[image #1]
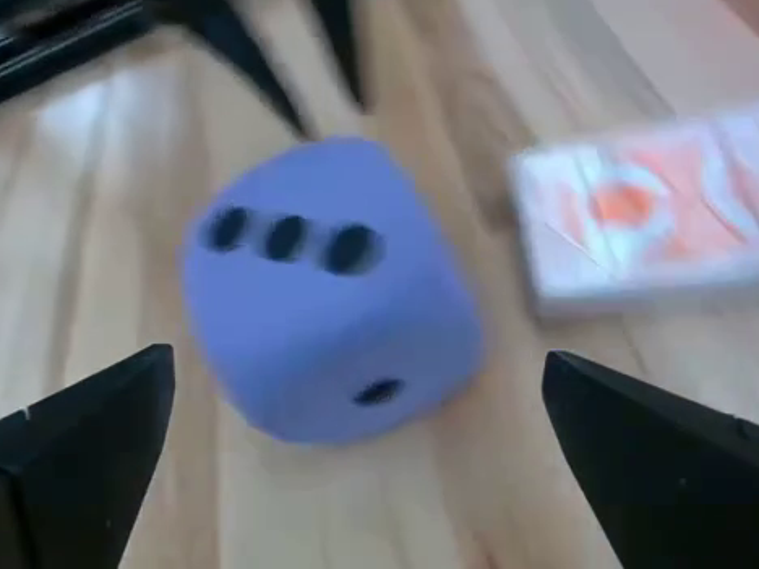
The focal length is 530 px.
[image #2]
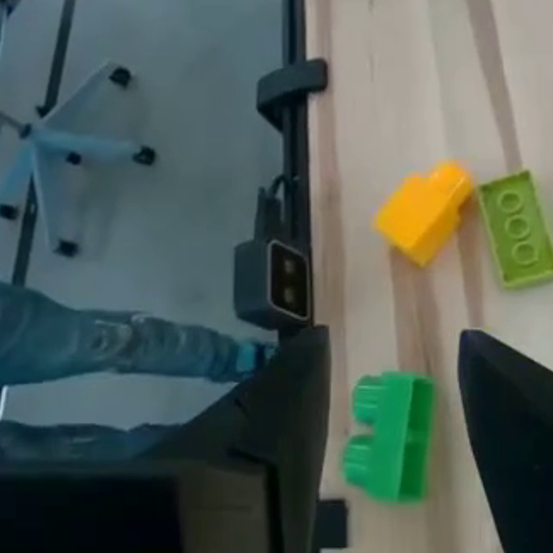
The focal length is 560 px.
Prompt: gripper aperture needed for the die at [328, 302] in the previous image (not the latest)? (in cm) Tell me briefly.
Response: It's about 7.5 cm across.

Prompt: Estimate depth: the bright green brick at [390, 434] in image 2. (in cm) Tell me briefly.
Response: Its depth is about 28.1 cm.

